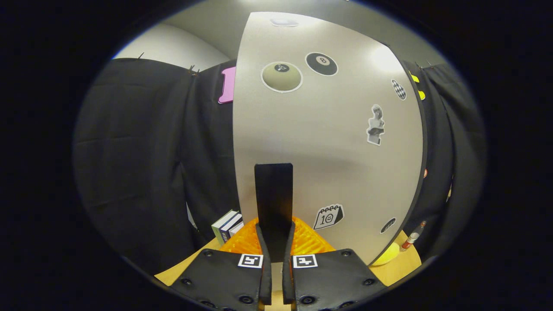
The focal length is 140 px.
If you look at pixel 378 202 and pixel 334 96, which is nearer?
pixel 334 96

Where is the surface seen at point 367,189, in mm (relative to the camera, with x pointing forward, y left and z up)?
(174, -126, -48)

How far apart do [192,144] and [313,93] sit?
68.1 cm

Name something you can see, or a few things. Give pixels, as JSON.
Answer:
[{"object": "calendar page", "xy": [328, 216]}]

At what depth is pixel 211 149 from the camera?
63.9 centimetres

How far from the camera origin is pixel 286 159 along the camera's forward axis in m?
0.150

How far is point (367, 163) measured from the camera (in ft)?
0.547

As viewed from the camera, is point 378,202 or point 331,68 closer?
point 331,68

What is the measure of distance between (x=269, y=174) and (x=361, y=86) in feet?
0.610

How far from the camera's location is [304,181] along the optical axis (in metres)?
0.156

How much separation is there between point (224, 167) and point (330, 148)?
1.928 ft

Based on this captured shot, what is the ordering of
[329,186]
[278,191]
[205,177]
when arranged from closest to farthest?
[278,191] → [329,186] → [205,177]

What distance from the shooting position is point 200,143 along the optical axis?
622 mm

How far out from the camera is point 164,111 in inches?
19.96

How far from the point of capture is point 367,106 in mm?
154

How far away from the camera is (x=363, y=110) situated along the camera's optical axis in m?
0.154

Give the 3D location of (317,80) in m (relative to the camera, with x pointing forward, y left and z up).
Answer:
(0.140, -0.045, 0.111)

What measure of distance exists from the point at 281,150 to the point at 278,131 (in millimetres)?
23
